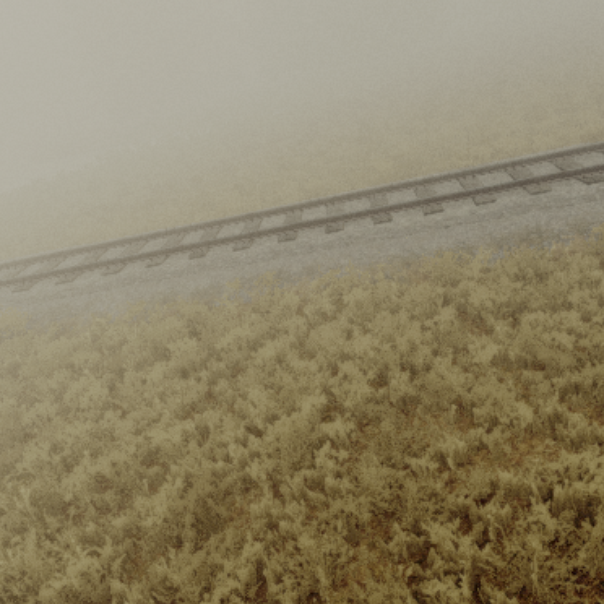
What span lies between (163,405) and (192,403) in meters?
0.57

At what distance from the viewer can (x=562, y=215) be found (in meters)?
9.94

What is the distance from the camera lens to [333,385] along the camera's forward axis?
24.1 feet

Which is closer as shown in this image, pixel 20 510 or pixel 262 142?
pixel 20 510

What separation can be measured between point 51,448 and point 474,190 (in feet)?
30.9

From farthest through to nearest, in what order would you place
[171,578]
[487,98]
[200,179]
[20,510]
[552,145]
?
[487,98]
[200,179]
[552,145]
[20,510]
[171,578]

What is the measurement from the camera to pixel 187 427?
6.99 metres

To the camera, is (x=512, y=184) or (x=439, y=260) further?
(x=512, y=184)

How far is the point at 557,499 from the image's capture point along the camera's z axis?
498 centimetres

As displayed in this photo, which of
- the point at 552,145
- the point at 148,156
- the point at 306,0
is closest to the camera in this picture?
the point at 552,145

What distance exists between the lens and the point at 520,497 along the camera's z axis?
5361 mm

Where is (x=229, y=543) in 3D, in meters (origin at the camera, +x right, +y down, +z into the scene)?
(-0.68, 2.25, 4.89)

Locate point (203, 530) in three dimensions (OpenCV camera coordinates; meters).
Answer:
(-1.06, 2.44, 5.60)

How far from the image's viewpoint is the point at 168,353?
9.12 m

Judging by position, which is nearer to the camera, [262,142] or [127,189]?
[127,189]

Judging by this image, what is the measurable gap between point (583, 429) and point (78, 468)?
5848mm

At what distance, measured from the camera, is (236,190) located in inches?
683

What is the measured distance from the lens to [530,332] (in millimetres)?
6958

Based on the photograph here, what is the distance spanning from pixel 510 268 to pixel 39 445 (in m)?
7.69

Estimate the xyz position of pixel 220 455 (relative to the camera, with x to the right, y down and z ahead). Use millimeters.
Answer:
(-1024, 1900, 6474)
